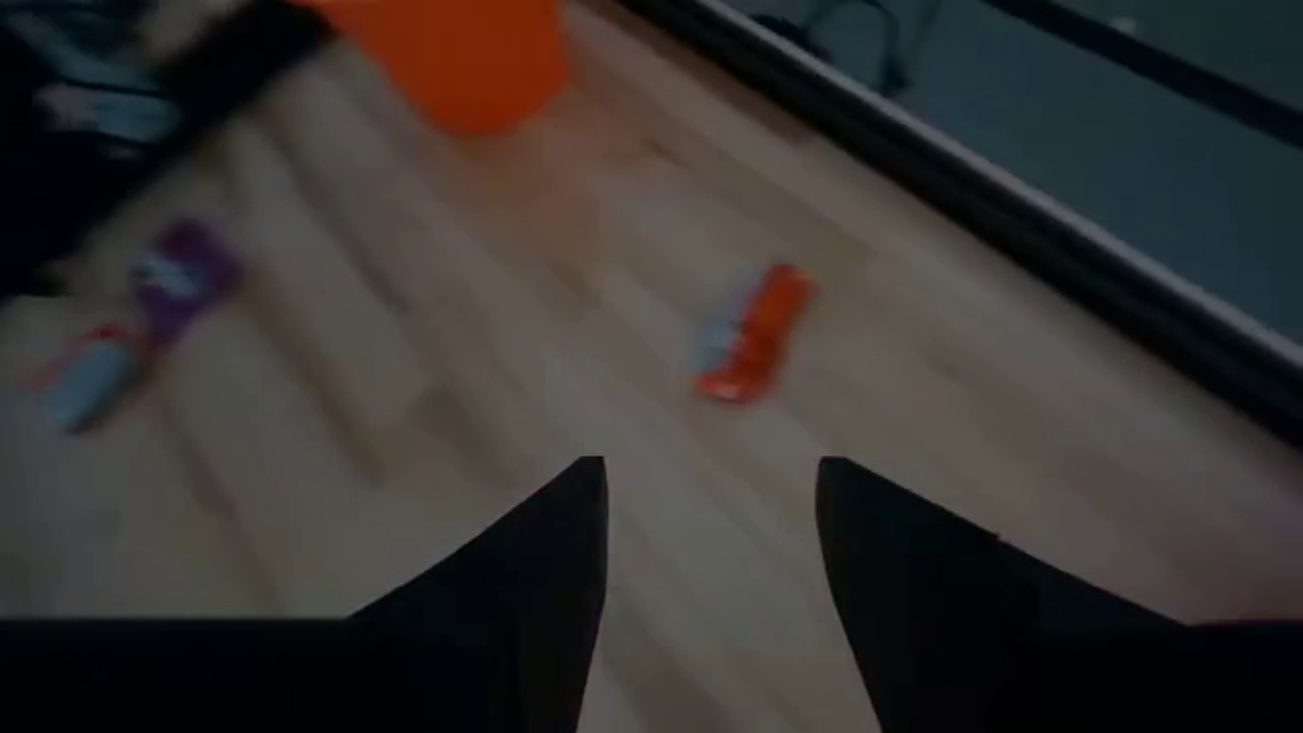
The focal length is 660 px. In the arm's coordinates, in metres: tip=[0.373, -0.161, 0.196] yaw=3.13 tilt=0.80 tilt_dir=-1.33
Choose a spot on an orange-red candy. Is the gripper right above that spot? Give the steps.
Orange-red candy: pixel (750, 334)
Spot straight below the gripper: (796, 593)
Offset right in the image ≈ -0.011 m
Offset up in the image ≈ 0.119 m
Image right, in the arm's axes = (cos(yaw), sin(yaw)) = (cos(3.13), sin(3.13)) = (-1.000, 0.012)
Image up, in the arm's axes = (-sin(yaw), cos(yaw)) = (-0.012, -1.000)
Move = offset right × image right + offset up × image up = -0.011 × (-1.000, 0.012) + 0.119 × (-0.012, -1.000) = (0.010, -0.119) m
Goal = tip + move = (0.373, -0.161) + (0.010, -0.119) = (0.383, -0.280) m
Length of the move = √(0.010² + (-0.119)²) = 0.119 m
Lined up (within 0.02 m)? 0.119 ≥ 0.02, so no
